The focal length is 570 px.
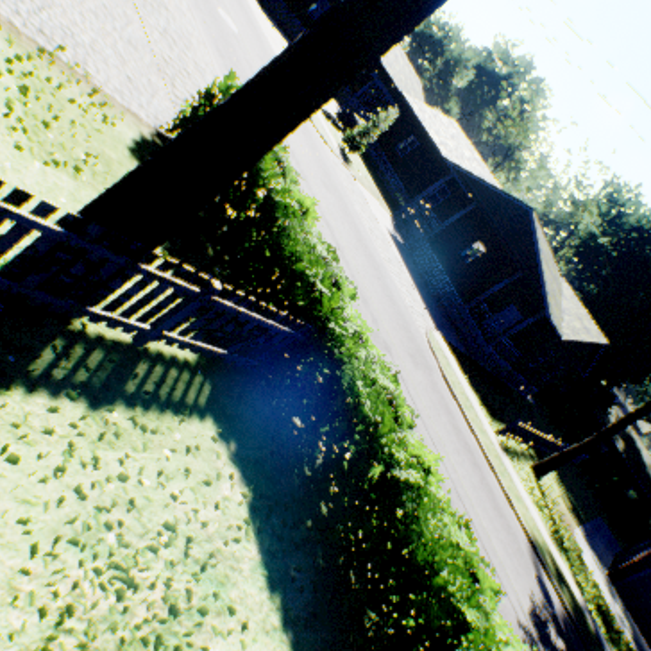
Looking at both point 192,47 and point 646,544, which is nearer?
point 192,47

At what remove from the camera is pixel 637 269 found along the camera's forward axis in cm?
4473

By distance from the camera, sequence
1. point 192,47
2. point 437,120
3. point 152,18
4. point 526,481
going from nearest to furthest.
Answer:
point 152,18 < point 192,47 < point 526,481 < point 437,120

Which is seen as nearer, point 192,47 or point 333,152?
point 192,47

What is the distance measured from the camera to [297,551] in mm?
7428

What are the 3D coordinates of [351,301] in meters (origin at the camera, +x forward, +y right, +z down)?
(9.34, 0.46, -0.40)

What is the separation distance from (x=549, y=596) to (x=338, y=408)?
12.8 metres

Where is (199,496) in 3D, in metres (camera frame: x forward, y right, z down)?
(6.48, -1.37, 1.89)

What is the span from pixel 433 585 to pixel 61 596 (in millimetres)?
4081

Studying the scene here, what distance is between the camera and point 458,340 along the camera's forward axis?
29511 mm

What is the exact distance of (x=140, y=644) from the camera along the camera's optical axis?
192 inches

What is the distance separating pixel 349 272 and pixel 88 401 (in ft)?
41.0

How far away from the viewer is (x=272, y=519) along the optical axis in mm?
7368

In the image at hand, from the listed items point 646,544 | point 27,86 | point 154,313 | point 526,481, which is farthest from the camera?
point 646,544

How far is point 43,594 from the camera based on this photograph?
14.7 feet

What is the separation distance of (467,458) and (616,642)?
33.9 feet

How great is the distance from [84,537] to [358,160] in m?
33.4

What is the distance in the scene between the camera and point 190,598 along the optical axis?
5.53 metres

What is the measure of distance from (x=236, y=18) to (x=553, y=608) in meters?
26.5

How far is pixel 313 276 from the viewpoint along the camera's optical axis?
28.8 feet

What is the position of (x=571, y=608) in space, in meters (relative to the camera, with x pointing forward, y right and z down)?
(17.55, 7.78, 8.90)

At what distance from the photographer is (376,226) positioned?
88.7ft

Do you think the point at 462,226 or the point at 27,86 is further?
the point at 462,226
